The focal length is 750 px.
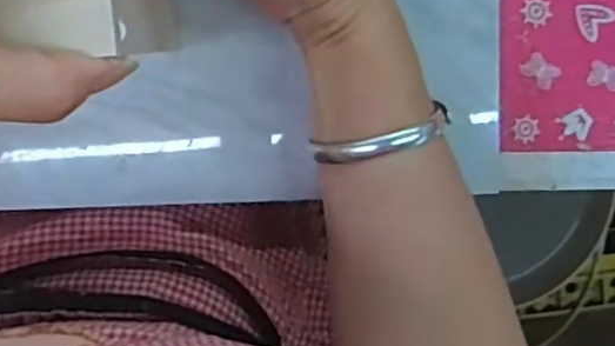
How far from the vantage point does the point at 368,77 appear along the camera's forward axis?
0.302m

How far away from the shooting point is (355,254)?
0.317 metres

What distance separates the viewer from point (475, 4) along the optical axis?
354 mm

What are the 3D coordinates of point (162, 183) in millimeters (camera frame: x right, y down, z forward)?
(-70, 4, 382)

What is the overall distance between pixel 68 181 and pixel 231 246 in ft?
0.285

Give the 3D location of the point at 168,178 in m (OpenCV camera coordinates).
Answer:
(-0.067, 0.002, 0.381)

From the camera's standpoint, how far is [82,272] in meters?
0.373

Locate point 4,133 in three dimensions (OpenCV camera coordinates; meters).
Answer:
(-0.143, -0.020, 0.376)

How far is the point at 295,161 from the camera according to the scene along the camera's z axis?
0.377 metres

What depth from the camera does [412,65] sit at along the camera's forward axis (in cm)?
31.2

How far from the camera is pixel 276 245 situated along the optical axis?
418 mm

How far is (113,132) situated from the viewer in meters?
0.382

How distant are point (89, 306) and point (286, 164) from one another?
0.110 m

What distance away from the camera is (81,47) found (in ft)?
0.820

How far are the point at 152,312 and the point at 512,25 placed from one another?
223 millimetres
